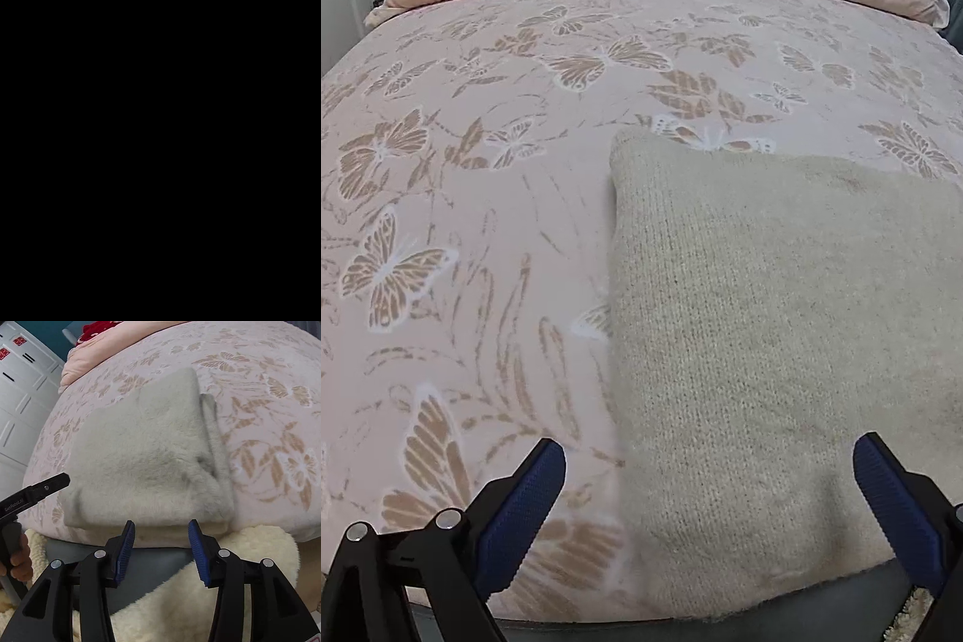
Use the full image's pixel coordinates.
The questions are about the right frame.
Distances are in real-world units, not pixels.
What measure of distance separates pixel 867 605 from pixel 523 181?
399mm

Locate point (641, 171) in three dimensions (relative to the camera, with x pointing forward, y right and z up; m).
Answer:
(0.203, -0.003, 0.084)

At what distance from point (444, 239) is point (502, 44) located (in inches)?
14.59

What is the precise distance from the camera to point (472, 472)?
179mm

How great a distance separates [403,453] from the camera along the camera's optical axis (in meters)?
0.181

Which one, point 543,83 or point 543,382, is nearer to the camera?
point 543,382

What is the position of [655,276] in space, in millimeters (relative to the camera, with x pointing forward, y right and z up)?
(164, 6, 19)

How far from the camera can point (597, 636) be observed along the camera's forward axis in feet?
0.551

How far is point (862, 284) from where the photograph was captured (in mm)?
160

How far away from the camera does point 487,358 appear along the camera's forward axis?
8.18 inches

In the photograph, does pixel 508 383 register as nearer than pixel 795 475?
No

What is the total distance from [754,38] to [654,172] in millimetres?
436

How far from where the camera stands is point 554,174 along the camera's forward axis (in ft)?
0.903

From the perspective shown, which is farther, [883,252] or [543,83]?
[543,83]

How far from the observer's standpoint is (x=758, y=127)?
31.4cm

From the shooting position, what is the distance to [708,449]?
0.127 metres

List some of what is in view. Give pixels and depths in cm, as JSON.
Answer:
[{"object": "folded beige knit sweater", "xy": [805, 325], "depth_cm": 14.8}, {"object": "bed", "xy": [420, 275], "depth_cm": 23.4}]

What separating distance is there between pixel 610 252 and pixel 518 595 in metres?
0.217
